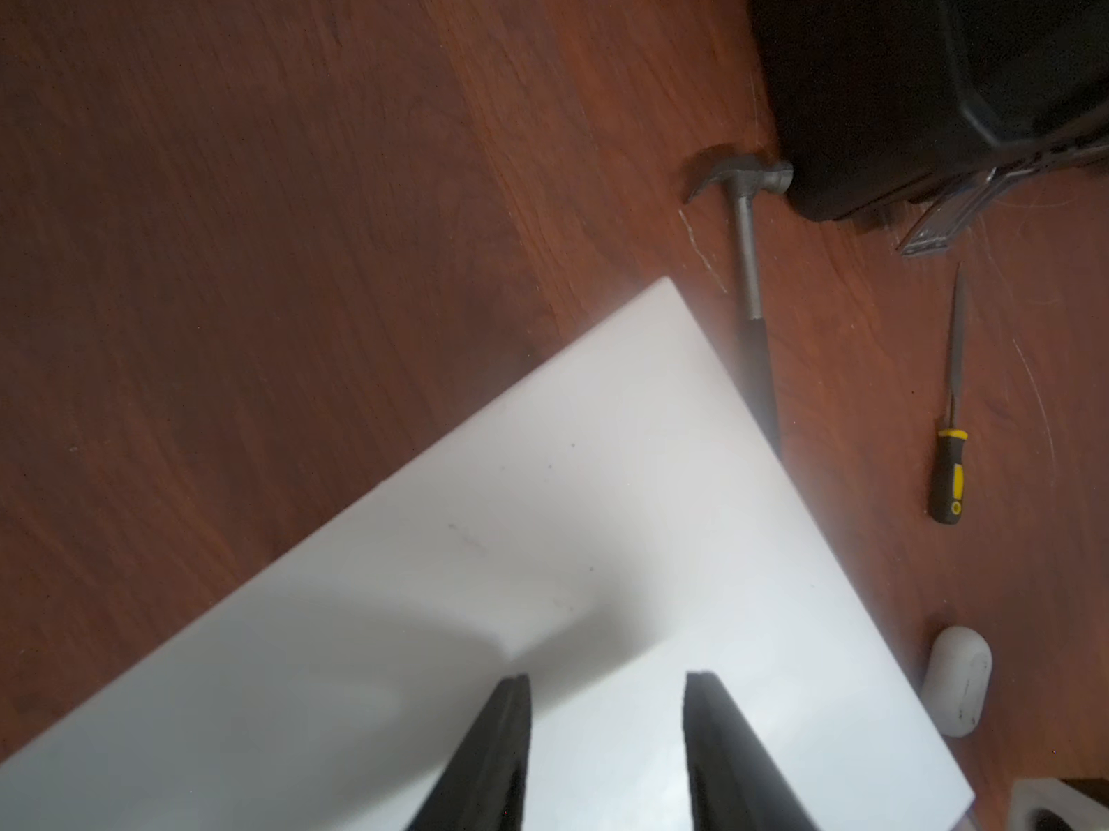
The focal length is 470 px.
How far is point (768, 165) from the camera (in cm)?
27.0
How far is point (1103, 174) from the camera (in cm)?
37.6
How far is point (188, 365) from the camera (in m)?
0.194
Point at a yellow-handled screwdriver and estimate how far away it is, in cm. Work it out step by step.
Pixel: (950, 477)
Endpoints: (944, 523), (965, 292)
Apparent span = sqrt((965 - 944)^2 + (523 - 292)^2) = 232 px
Real span ≈ 15.4 cm
Depth = focal length * real span / apparent span = 470 * 15.4 / 232 = 31.2 cm
